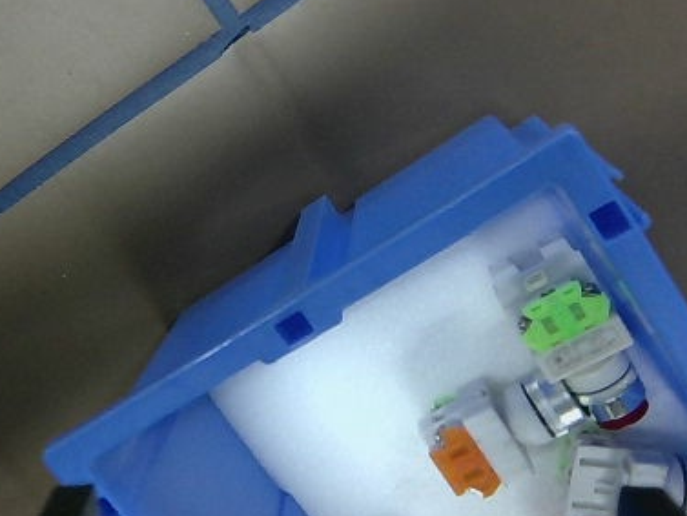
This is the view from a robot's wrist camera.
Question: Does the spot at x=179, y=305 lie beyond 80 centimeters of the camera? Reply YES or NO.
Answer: NO.

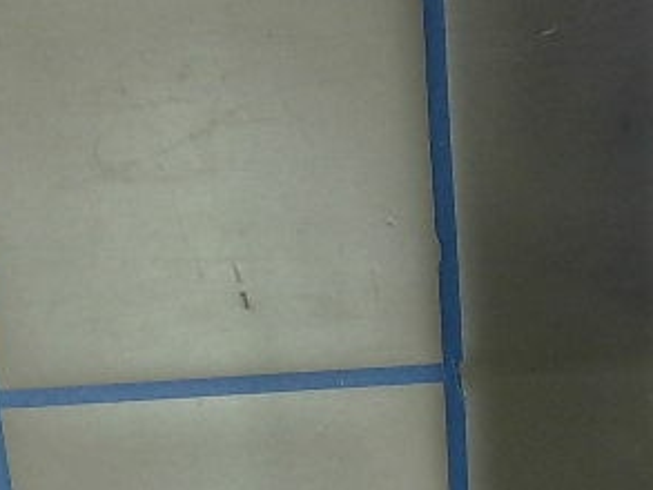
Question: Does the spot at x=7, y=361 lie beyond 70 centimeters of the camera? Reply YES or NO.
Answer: NO.

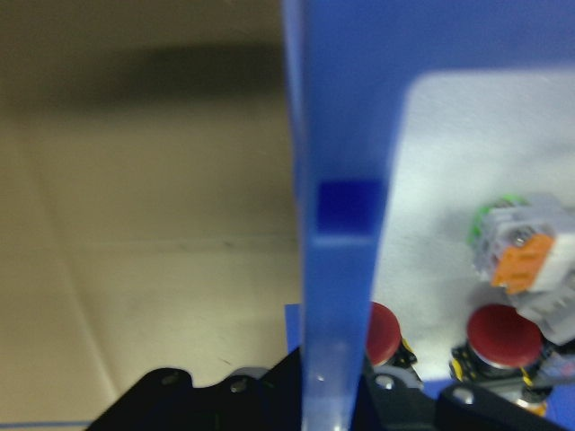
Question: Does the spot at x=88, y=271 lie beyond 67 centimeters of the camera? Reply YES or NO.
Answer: NO.

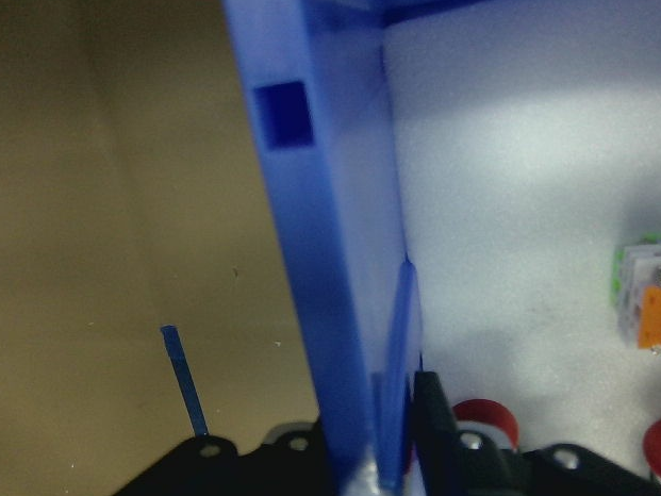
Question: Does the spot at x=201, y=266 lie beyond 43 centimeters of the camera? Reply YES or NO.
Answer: NO.

